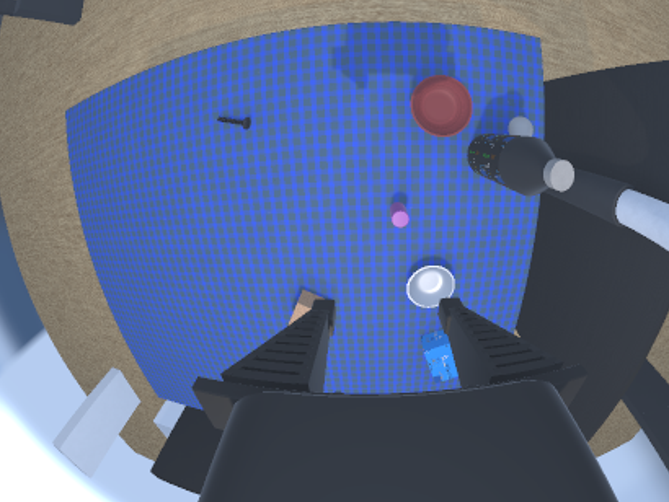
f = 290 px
Q1. How much must you move, and which ways, to put your fingers on the bottle? Use meters.
A1. 0.150 to the right, 0.054 up and 0.165 forward

Q2. need to line the fingers up with the bolt, which way, left or right?
A2. left

Q3. Which way should I jog the tool to line it up with the cylinder, left or right?
A3. right

Q4. Of the ball and the box near (x=439, y=356), which do my fingertips lie closer to?
A4. ball

Q5. Along the direction of approach, how far does the bolt lie ahead of the tips? Use meters. Just the number.
A5. 0.319

